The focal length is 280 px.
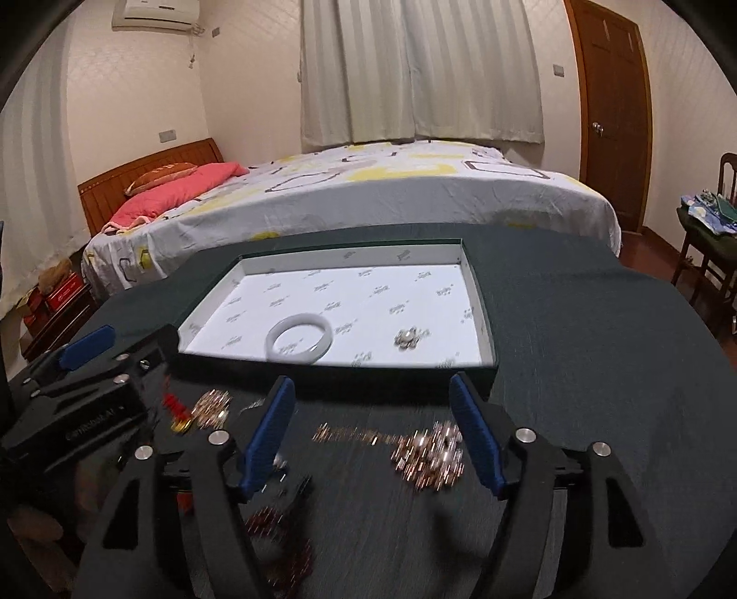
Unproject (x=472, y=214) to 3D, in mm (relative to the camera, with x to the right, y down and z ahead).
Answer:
(200, -191, 523)

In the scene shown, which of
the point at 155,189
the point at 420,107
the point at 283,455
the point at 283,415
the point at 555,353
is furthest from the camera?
the point at 420,107

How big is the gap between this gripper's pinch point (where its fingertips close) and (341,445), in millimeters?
81

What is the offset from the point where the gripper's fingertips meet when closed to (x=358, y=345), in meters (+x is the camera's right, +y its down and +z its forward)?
(-0.014, -0.003, 0.128)

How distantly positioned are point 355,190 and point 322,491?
0.544 metres

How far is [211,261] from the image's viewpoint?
0.526m

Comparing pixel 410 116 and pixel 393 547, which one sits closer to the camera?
pixel 393 547

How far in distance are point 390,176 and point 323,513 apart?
0.582 meters

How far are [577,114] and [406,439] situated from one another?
7.667 feet

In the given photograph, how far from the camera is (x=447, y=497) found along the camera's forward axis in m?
0.140

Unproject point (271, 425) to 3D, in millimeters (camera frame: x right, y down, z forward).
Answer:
(-34, 39, 86)

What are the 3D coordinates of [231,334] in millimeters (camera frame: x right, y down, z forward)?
(-161, 29, 294)

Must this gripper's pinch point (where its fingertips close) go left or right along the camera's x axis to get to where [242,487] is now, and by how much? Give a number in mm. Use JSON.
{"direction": "left", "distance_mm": 35}

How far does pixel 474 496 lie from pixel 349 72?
6.729 ft

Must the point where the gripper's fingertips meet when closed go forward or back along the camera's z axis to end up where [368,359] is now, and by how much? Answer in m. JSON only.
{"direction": "forward", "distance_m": 0.112}

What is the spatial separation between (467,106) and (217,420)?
1950 millimetres

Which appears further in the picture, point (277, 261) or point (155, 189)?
point (155, 189)

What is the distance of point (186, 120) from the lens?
4.802 ft

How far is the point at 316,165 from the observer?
1.040m

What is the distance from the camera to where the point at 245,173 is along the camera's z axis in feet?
4.969

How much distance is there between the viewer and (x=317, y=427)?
0.194 metres

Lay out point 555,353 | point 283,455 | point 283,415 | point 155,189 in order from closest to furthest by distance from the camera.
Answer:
point 283,415
point 283,455
point 555,353
point 155,189

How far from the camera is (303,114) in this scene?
161.3 cm

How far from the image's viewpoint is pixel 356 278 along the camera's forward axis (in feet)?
1.165

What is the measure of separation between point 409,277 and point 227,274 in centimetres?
25.6

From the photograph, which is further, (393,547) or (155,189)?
(155,189)

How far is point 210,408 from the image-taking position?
208 mm
